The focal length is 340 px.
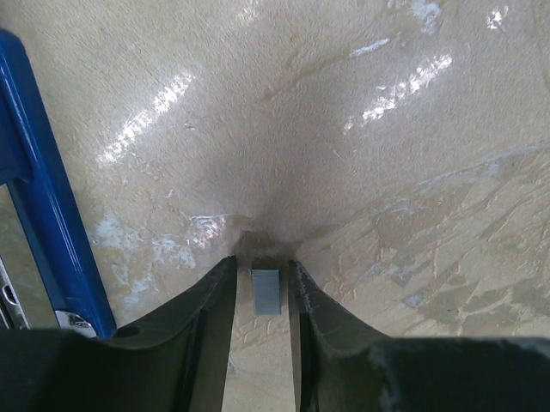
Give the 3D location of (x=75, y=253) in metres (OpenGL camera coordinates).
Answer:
(-0.090, -0.020, -0.145)

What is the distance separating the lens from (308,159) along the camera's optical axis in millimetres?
127

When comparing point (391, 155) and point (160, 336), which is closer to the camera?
point (160, 336)

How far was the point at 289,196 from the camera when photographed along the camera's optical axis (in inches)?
5.32

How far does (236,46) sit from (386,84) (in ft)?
0.170

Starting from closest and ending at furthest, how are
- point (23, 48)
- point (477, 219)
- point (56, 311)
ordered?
point (23, 48), point (477, 219), point (56, 311)

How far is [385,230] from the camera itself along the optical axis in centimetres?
14.0

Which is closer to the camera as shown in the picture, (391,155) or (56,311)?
(391,155)

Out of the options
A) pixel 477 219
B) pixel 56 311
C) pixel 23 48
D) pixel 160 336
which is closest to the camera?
pixel 160 336

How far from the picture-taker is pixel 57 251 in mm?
143

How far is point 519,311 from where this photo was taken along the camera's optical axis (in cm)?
15.6

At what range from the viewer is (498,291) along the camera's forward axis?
15.1 cm

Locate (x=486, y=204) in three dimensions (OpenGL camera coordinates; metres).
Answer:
(0.082, 0.002, -0.132)

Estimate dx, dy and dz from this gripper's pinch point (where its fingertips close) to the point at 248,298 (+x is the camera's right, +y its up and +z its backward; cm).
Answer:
(-0.7, -1.9, -1.3)

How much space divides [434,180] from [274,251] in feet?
0.233

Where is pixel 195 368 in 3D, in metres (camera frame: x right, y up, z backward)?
(-0.018, -0.033, -0.069)

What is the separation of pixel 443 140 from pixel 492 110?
1.8cm

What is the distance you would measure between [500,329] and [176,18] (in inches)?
7.63

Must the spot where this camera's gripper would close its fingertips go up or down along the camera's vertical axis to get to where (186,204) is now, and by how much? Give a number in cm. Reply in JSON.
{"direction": "up", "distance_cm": 2.6}

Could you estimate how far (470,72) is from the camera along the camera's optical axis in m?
0.110

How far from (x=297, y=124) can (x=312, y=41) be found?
0.028m

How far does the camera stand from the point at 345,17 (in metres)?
0.105

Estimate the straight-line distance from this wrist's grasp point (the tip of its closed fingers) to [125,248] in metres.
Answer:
0.063

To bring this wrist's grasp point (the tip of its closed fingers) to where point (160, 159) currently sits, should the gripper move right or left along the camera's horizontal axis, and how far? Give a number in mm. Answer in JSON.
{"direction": "left", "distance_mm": 39}

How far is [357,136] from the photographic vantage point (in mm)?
122

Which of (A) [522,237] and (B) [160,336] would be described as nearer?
(B) [160,336]

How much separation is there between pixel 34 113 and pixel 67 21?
35 mm
